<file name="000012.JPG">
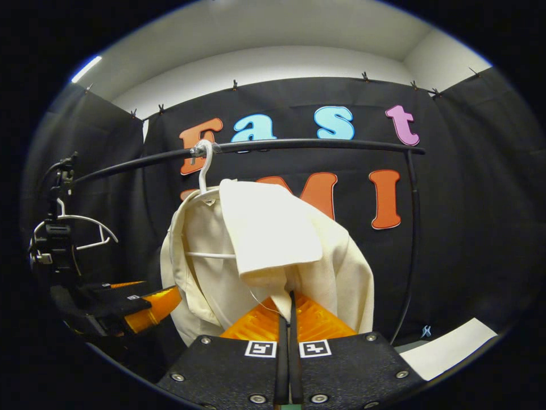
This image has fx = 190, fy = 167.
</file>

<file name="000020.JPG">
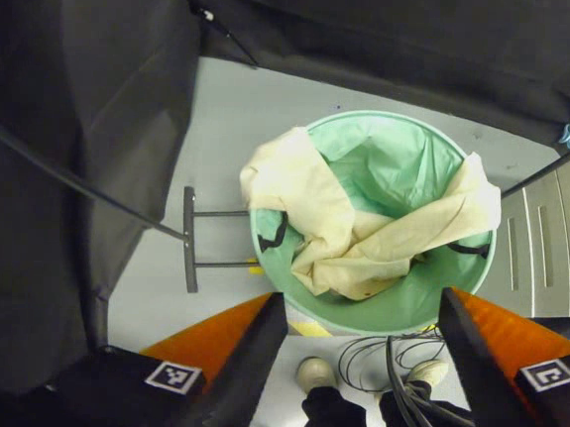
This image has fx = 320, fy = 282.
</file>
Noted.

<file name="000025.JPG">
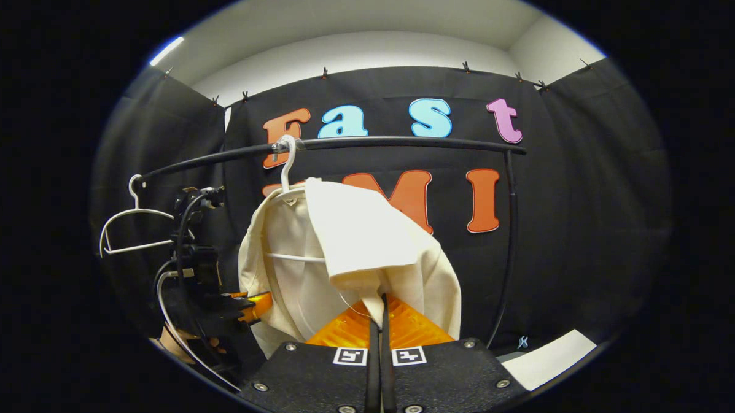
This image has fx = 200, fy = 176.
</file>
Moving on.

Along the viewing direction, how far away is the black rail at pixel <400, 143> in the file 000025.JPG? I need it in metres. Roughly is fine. Approximately 0.30 meters.
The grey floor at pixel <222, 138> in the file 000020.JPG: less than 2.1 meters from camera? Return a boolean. true
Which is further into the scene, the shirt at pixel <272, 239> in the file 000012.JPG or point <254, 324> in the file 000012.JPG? The shirt at pixel <272, 239> in the file 000012.JPG is further.
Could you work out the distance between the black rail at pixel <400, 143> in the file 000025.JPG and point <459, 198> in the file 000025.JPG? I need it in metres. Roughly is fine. About 0.60 meters apart.
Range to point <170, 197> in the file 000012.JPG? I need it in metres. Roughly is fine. Its depth is about 0.98 meters.
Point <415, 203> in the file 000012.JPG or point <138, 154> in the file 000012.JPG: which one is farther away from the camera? Point <138, 154> in the file 000012.JPG is further away.
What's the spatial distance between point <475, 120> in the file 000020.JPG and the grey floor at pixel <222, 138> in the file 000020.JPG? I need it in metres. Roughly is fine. Roughly 0.89 meters.
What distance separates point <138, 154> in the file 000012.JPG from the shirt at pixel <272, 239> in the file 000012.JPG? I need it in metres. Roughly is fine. 1.31 meters
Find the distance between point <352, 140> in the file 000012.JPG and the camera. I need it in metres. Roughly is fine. 0.30 meters from the camera.
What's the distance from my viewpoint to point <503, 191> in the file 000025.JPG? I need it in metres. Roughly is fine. That's 0.74 meters.
